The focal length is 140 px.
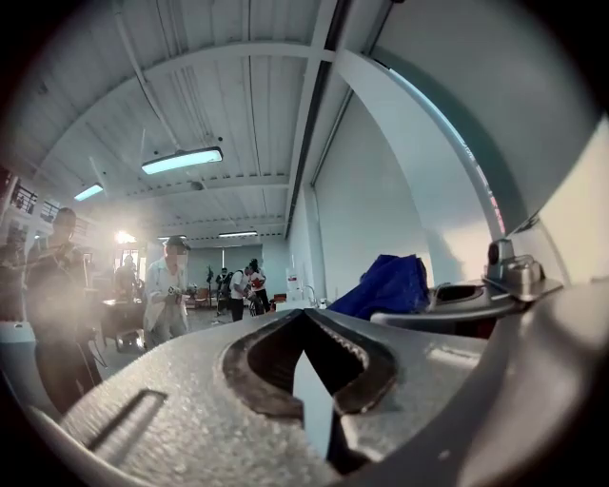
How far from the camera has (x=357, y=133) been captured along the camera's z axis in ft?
3.056

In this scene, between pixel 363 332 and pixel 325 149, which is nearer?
pixel 363 332

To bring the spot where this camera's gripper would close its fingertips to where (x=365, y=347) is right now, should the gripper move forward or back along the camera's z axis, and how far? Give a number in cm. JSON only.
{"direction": "back", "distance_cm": 5.7}

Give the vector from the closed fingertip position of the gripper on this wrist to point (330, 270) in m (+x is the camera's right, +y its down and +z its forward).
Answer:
(0.290, 0.275, 1.529)

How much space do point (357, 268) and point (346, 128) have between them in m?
1.235

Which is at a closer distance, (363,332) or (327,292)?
(363,332)

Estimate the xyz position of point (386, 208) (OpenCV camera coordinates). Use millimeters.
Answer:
(465, -192, 743)

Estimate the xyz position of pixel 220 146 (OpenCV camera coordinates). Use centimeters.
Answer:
(-106.5, -121.7, 145.4)

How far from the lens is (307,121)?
1271mm

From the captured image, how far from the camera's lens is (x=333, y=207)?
149.7 centimetres

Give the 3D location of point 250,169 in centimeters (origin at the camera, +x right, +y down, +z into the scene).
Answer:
(-83.4, -112.1, 199.8)

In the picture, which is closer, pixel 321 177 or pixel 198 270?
pixel 321 177

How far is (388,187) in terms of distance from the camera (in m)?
0.713

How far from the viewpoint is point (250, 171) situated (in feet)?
6.687

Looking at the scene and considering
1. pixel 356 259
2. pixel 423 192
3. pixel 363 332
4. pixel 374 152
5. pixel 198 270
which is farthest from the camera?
pixel 198 270

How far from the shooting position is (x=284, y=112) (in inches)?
48.30

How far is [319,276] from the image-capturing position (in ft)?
5.930

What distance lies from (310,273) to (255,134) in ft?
6.186

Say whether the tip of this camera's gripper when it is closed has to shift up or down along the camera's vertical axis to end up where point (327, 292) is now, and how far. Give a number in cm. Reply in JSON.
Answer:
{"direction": "down", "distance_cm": 57.5}

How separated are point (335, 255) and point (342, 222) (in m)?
0.377

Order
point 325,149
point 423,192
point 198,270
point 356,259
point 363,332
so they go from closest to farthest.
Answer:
point 363,332
point 423,192
point 356,259
point 325,149
point 198,270

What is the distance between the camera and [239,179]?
212.4 cm

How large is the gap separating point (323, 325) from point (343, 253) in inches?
50.69

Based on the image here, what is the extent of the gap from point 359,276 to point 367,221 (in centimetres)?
42.4

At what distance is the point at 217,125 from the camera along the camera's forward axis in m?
1.175

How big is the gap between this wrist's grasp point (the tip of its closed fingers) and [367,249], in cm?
93.8

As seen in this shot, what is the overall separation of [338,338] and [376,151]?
103.1cm
